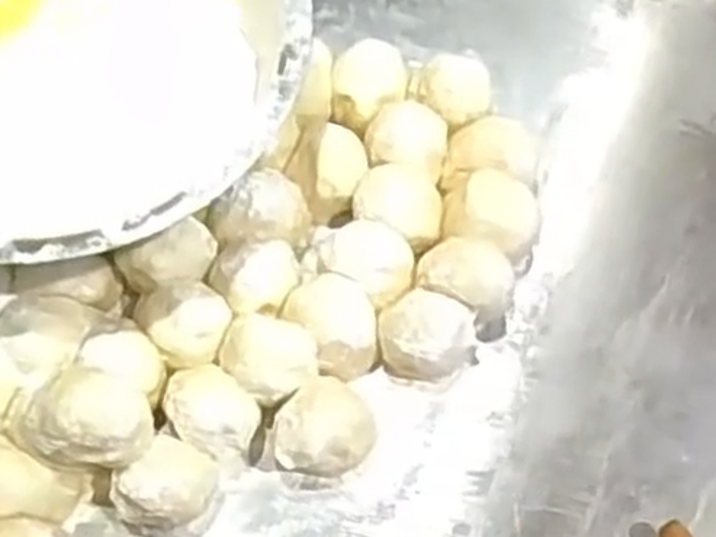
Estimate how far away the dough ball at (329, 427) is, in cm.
59.8
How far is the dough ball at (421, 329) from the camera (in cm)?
62.2
